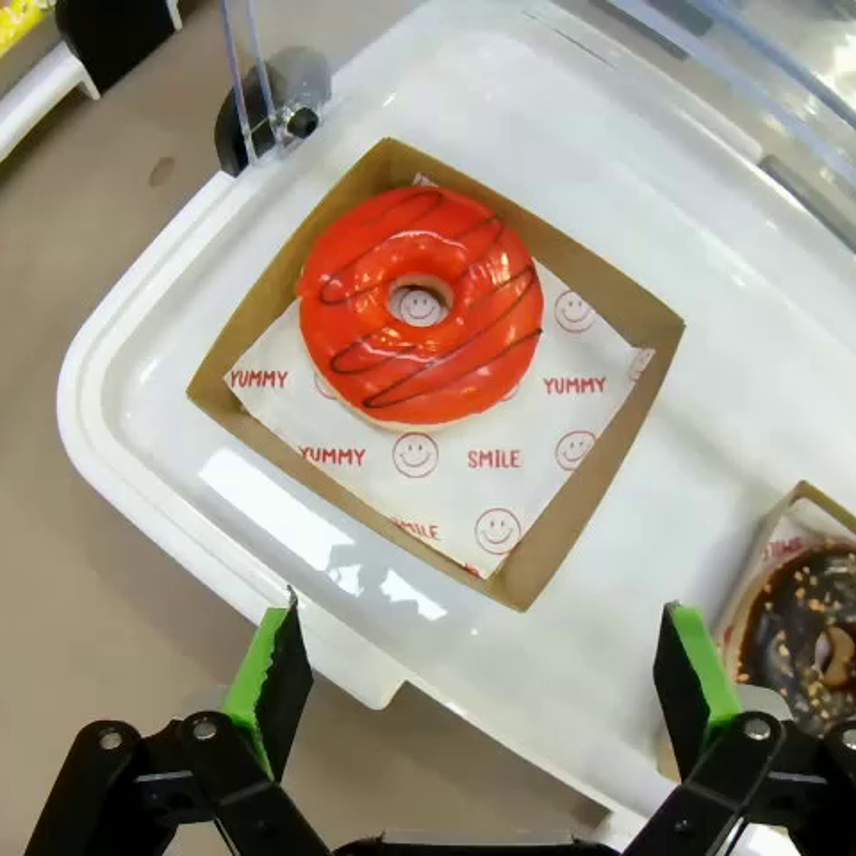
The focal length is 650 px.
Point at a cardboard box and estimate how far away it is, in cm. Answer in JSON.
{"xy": [632, 311], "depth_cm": 24.5}
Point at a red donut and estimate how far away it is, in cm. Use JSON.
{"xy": [434, 239], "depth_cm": 22.4}
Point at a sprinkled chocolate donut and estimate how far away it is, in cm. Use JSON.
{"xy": [821, 637], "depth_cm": 23.1}
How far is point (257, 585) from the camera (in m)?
0.212
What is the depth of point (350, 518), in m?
0.239
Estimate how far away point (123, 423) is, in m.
0.223
